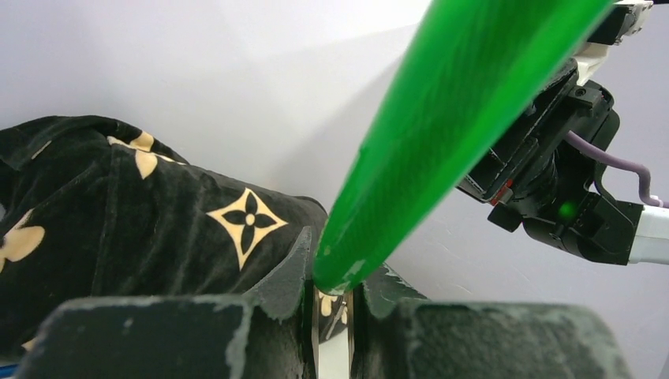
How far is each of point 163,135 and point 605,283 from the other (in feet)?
3.12

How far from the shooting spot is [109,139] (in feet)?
1.75

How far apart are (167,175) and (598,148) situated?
54.7 cm

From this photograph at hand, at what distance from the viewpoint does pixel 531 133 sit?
0.699 feet

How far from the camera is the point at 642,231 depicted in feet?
0.94

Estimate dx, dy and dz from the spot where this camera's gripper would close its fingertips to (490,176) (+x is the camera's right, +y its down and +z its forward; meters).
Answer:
(0.095, -0.027, 0.061)

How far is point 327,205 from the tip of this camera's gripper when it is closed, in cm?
85.8

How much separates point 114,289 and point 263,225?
0.25m

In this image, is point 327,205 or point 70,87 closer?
point 70,87

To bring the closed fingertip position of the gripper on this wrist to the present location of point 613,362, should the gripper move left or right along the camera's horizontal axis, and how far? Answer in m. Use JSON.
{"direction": "right", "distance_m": 0.027}

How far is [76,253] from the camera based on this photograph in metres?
0.43

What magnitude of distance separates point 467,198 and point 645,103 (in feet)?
1.40

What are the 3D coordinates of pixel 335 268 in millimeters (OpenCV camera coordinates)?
(-1, 20, 87)

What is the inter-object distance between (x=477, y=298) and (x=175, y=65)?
2.850 ft

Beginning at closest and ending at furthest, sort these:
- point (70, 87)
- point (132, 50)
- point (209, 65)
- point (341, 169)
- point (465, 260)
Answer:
point (70, 87) → point (132, 50) → point (209, 65) → point (465, 260) → point (341, 169)

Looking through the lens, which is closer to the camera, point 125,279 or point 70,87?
point 125,279

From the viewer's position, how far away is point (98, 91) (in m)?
0.56

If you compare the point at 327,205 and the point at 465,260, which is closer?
the point at 465,260

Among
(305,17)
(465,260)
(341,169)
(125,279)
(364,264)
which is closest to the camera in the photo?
(364,264)

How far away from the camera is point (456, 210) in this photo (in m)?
0.96

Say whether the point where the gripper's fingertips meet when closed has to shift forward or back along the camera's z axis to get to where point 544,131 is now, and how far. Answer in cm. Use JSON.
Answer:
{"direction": "forward", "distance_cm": 6.8}

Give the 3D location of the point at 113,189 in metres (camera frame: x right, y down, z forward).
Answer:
(-0.310, -0.001, 0.463)

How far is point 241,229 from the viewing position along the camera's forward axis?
1.912 feet

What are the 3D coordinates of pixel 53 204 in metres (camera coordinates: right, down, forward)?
(-0.373, 0.017, 0.439)

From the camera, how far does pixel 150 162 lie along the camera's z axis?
0.53 m

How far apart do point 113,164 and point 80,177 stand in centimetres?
4.3

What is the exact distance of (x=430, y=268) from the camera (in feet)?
3.19
